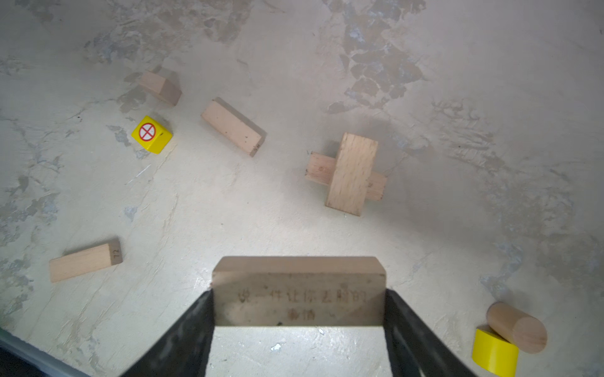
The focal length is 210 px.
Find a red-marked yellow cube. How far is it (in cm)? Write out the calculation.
Position in the image: (149, 132)
Endpoints: (142, 146), (160, 124)
Size in the image = √((160 − 142)² + (146 − 124)²) = 28 px
Physical size ≈ 3.1 cm
Depth = focal length × physical size / size in the image = 210 × 3.1 / 28 = 23.2 cm
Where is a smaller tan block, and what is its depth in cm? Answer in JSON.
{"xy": [158, 85], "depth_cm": 24.0}
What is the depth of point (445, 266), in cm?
22.7
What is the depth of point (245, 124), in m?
0.244
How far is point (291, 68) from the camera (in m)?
0.262
